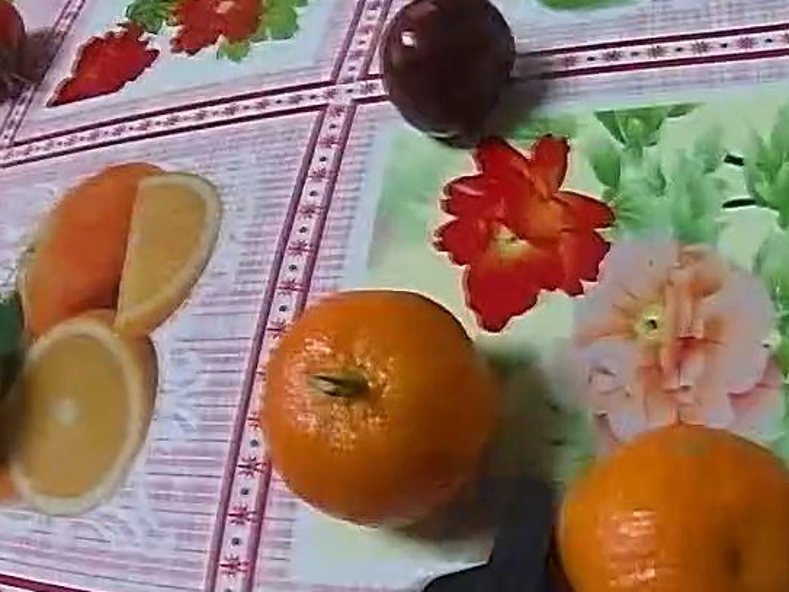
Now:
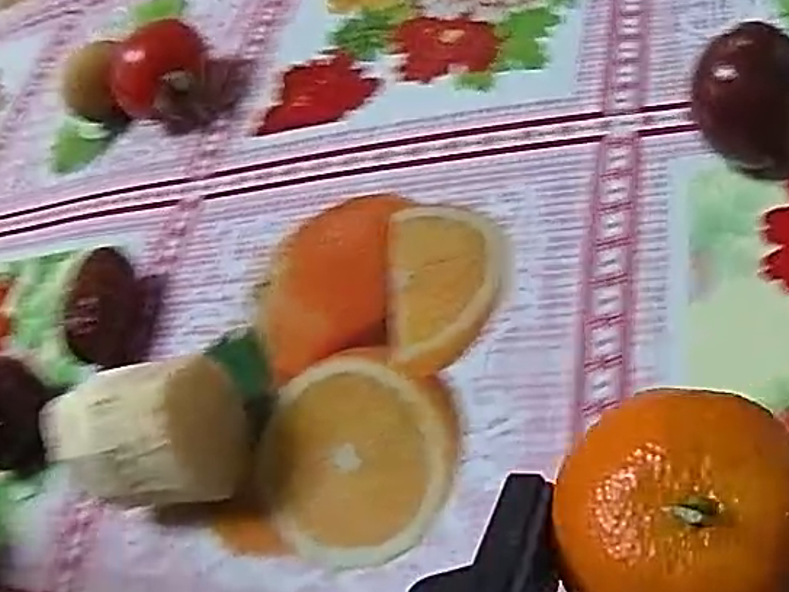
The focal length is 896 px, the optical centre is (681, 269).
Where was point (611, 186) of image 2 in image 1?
[321, 155]
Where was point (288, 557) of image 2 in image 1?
[17, 505]
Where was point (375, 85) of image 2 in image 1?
[154, 56]
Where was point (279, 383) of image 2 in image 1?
[28, 342]
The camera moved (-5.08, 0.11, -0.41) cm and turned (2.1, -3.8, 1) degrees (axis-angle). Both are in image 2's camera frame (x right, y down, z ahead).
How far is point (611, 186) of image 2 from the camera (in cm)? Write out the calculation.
In image 1: (321, 155)
Lens distortion: too large to triangulate
Depth ≈ 19.2 cm
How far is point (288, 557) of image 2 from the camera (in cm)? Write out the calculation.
In image 1: (17, 505)
Lens distortion: too large to triangulate
Depth ≈ 15.3 cm
